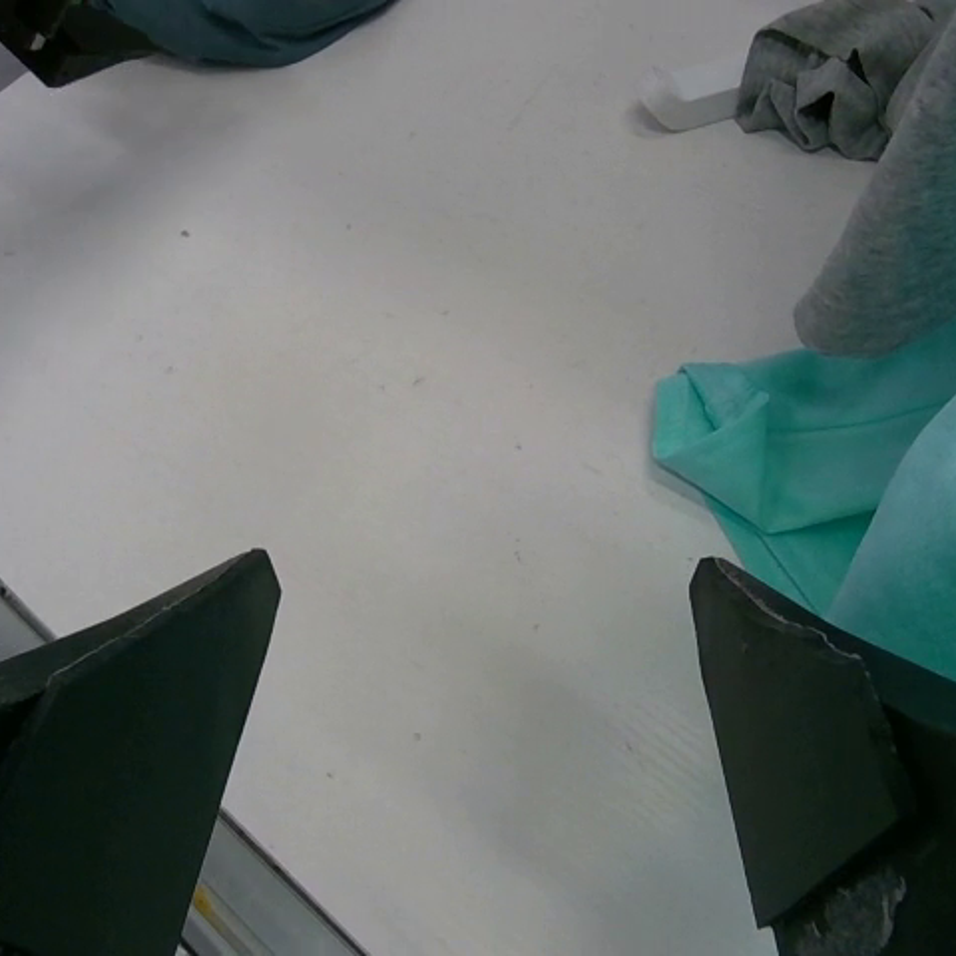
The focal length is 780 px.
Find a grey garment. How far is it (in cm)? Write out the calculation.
Position in the image: (825, 68)
Opposite edges: (754, 42), (894, 87)
Apparent span = √((894 - 754)² + (87 - 42)²) = 147 px
Real span ≈ 7.9 cm
Distance = focal length × real span / apparent span = 780 × 7.9 / 147 = 41.9 cm
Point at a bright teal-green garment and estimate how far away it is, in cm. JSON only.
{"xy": [795, 439], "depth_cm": 34.6}
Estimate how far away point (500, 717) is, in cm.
31.5
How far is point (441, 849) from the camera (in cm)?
29.5
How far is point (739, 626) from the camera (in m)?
0.12
